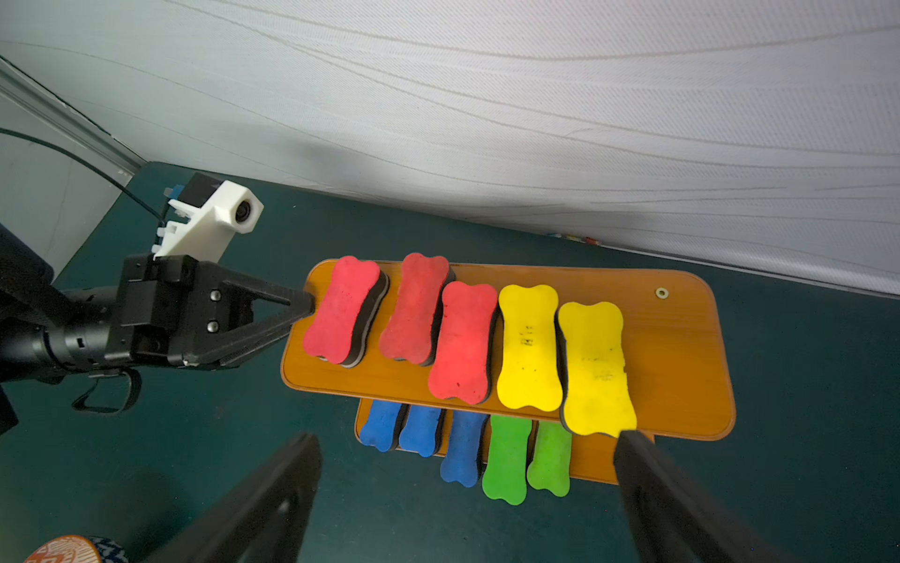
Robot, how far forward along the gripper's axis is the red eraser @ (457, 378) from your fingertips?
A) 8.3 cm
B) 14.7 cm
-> A
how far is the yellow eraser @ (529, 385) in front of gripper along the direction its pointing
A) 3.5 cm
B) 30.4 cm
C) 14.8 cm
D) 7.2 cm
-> D
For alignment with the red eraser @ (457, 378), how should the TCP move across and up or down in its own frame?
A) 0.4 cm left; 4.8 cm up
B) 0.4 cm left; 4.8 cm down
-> B
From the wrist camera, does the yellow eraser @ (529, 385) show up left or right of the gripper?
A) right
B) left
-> A
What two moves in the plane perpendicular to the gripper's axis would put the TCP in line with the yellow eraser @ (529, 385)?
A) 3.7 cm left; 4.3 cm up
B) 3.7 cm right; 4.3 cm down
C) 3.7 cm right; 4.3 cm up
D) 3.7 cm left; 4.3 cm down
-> B
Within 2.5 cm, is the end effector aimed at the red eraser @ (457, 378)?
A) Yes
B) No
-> B
